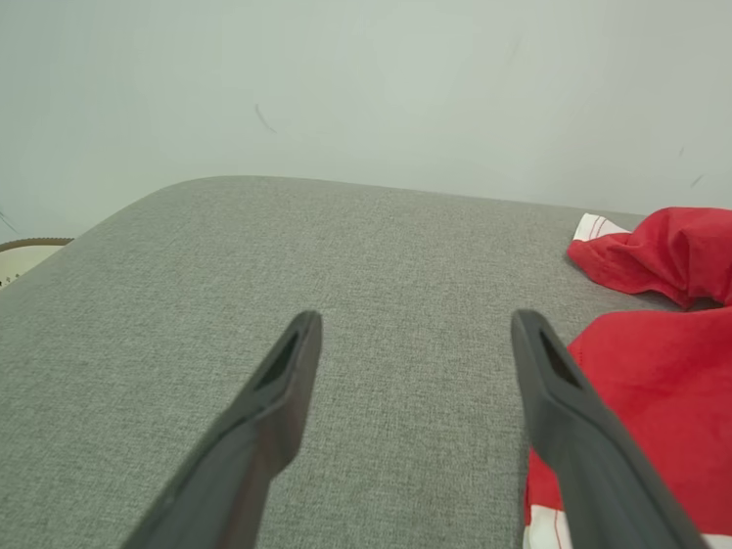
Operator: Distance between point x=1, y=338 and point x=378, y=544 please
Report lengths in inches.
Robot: 9.5 inches.
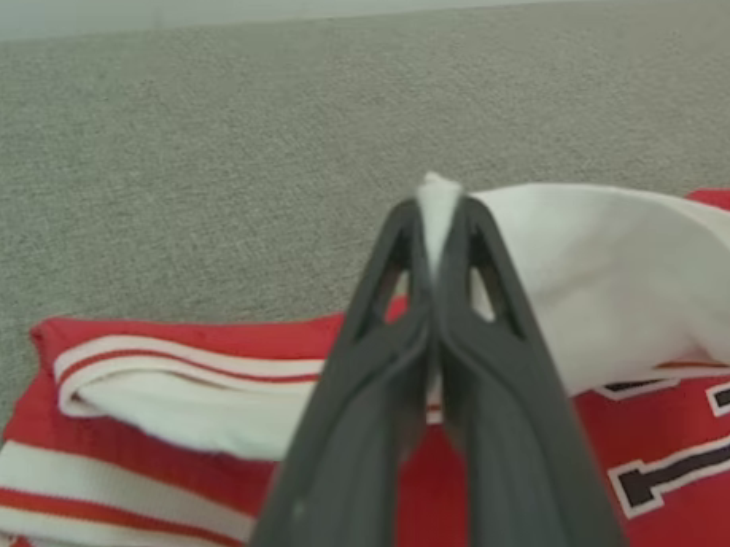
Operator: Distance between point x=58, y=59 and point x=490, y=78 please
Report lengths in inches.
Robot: 8.1 inches.
